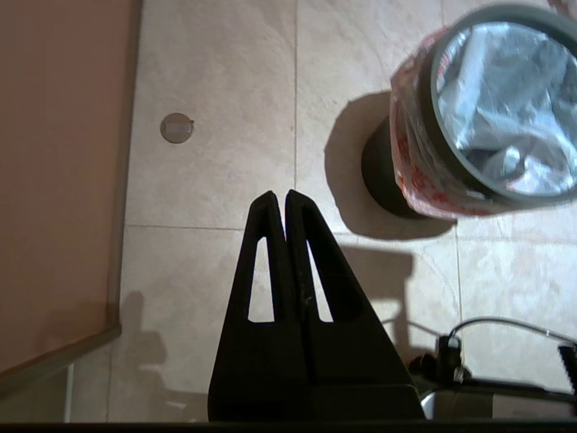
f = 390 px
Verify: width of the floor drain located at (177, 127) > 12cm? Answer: nope
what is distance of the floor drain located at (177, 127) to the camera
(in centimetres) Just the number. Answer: 72.8
